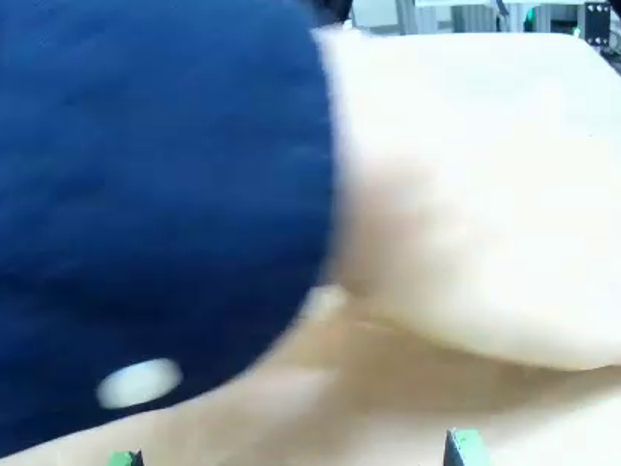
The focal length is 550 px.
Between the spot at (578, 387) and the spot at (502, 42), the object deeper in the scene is the spot at (502, 42).
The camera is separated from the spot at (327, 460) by 26.3 cm.
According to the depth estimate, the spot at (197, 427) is 28.2 cm from the camera.
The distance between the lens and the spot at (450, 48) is 64.9 cm.
